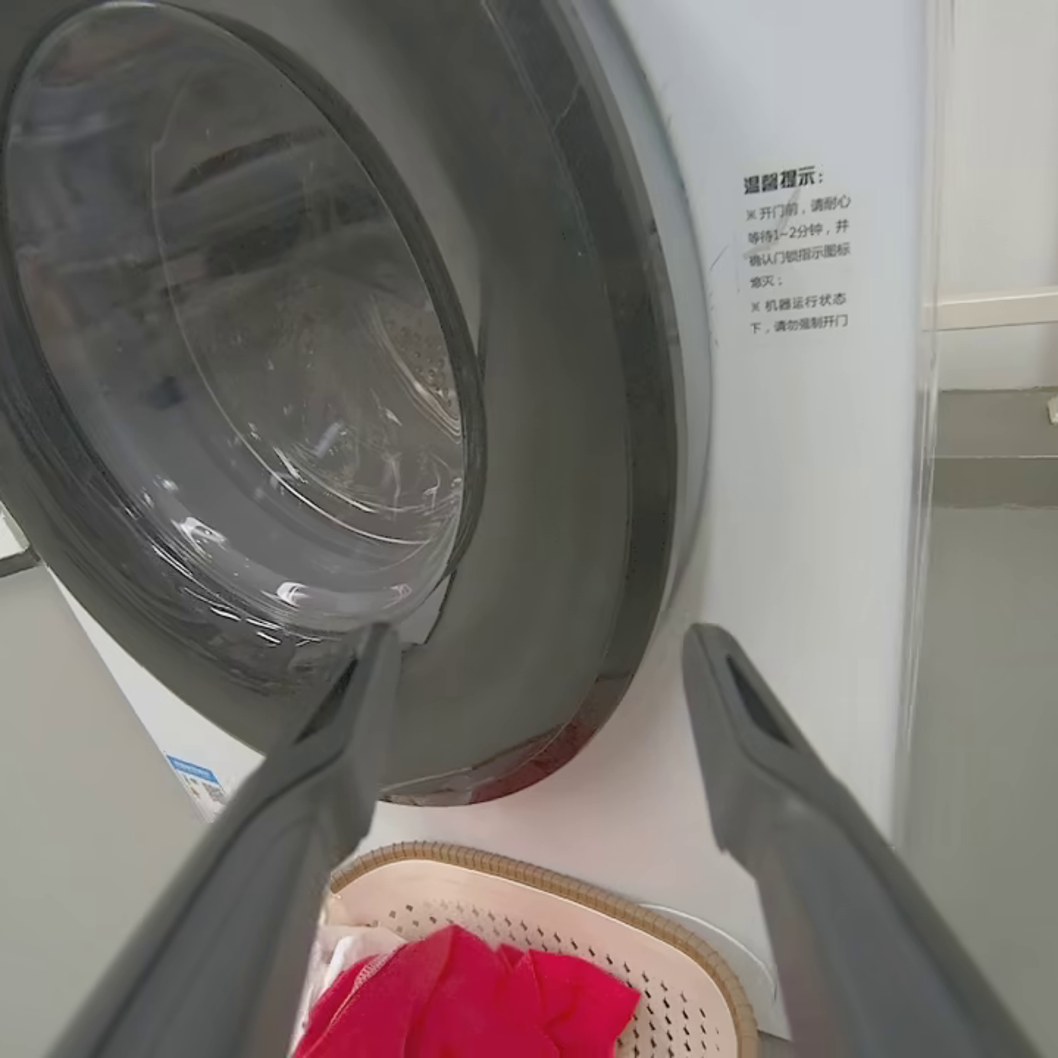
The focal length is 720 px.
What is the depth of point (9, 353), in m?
0.42
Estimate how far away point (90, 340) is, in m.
0.42
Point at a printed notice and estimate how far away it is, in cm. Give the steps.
Pixel: (803, 232)
Endpoints: (799, 168), (799, 338)
Span in the image = 338 - 168 = 170 px
Actual span ≈ 4.9 cm
Distance from the camera = focal length * actual span / span in the image = 720 * 4.9 / 170 = 20.8 cm
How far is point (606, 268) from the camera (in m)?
0.21
